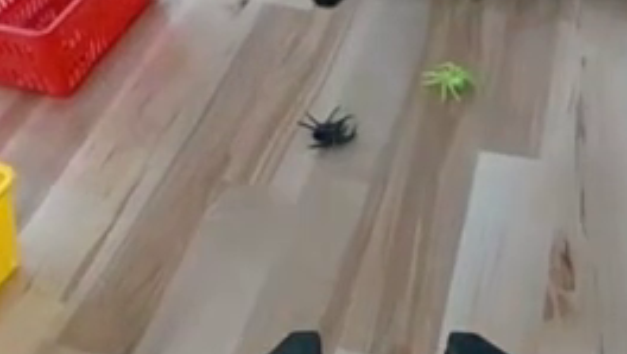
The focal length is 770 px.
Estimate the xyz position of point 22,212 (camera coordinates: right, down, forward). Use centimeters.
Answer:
(-15.6, 2.0, 41.4)

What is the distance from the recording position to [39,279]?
0.381 meters

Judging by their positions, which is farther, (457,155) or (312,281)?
(457,155)

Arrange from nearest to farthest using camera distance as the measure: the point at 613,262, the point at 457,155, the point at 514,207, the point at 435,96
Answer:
the point at 613,262 → the point at 514,207 → the point at 457,155 → the point at 435,96

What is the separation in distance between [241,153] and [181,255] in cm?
7.8

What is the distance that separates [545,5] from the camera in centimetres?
53.0

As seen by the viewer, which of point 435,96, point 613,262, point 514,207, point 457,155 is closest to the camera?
point 613,262

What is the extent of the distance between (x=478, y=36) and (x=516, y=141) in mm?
102

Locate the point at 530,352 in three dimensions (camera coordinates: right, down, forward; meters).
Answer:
(0.097, 0.079, 0.338)

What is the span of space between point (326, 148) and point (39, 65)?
17.7 centimetres

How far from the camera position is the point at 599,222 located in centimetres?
39.0

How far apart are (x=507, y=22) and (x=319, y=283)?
0.247 metres

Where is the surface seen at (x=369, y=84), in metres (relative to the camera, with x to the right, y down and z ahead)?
(0.034, -0.056, 0.480)

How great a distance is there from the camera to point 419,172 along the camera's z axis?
1.386 ft

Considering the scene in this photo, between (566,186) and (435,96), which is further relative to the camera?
(435,96)

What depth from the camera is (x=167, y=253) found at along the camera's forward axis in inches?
15.36

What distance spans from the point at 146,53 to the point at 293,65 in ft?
0.325

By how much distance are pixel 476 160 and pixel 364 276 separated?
10.2 cm

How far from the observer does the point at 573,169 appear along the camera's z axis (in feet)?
1.372

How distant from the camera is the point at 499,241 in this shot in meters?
0.385

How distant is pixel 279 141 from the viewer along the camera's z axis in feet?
1.462

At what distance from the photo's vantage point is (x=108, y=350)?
1.145ft
